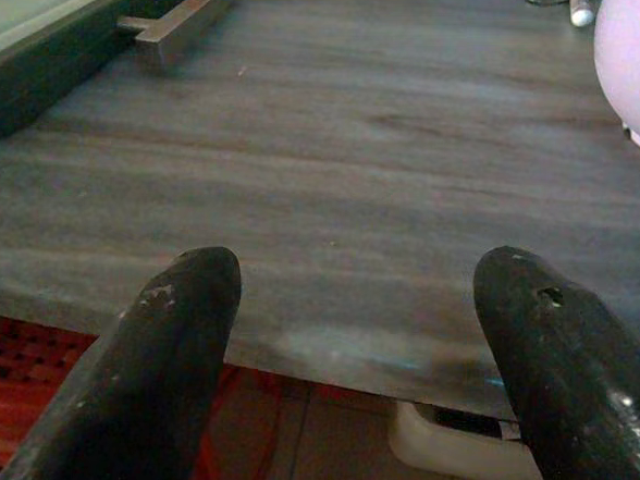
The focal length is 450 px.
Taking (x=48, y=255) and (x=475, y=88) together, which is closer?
(x=48, y=255)

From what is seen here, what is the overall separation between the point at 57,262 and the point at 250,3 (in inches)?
8.82

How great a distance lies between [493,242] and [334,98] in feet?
0.334

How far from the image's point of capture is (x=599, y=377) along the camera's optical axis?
58 millimetres

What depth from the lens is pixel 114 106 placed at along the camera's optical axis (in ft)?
0.607

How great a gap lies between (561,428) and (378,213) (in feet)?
0.321

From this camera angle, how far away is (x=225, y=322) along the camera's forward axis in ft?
0.300

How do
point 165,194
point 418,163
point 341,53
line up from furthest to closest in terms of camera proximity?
1. point 341,53
2. point 418,163
3. point 165,194

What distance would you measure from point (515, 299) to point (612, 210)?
11.6 centimetres

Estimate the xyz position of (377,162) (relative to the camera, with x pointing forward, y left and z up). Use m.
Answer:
(0.173, -0.022, 0.030)

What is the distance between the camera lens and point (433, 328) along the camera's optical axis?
12.1cm

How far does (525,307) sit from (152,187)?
4.86 inches

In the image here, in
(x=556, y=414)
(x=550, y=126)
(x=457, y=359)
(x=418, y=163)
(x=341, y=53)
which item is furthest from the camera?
(x=341, y=53)

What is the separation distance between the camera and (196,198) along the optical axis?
151 millimetres

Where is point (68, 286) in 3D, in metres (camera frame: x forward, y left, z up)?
(0.122, 0.068, -0.013)

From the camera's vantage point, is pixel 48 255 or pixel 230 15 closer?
pixel 48 255

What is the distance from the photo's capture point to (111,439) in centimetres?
5.6

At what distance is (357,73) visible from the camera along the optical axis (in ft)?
0.743

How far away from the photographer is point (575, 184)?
0.174m

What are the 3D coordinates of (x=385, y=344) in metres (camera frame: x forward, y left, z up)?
(0.117, -0.018, -0.028)

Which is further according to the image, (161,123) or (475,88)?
(475,88)

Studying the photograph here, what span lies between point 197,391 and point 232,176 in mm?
98

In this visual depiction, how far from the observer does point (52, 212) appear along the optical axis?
0.140 m
